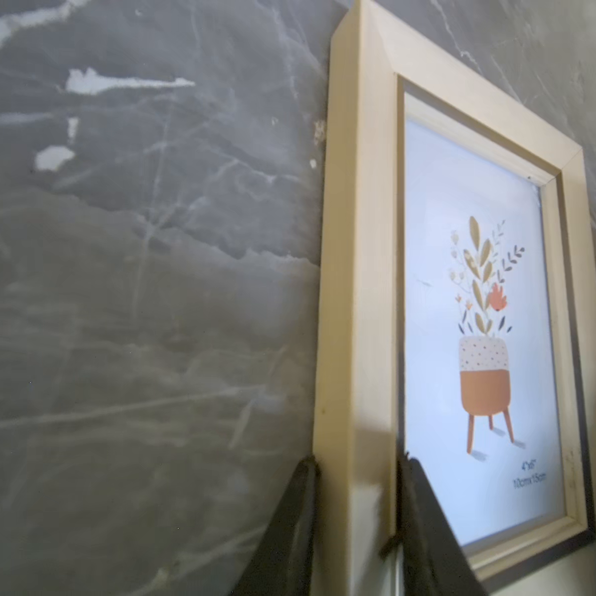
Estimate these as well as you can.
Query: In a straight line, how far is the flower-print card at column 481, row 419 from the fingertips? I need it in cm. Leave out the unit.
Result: 6.1
